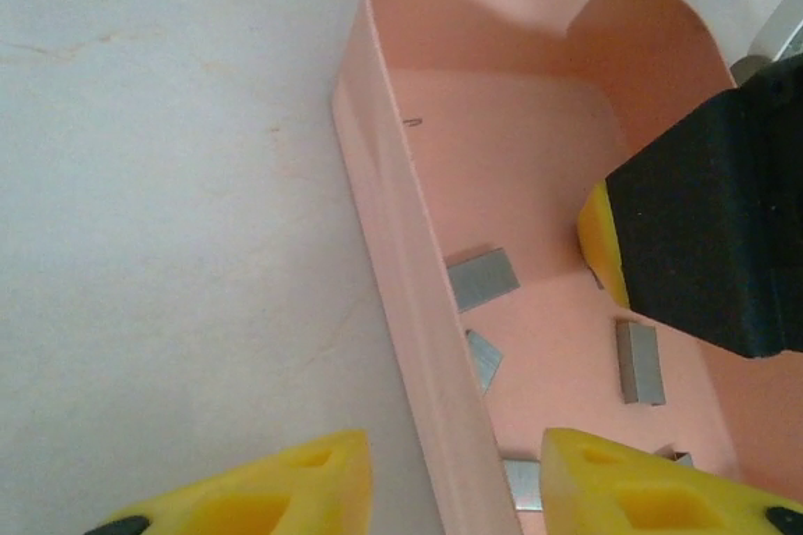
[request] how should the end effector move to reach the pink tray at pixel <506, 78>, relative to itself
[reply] 0.7in to the right, 1.8in up, 4.9in forward.
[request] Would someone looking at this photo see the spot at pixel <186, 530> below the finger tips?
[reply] Yes.
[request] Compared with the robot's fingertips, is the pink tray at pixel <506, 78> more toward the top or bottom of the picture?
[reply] Top.
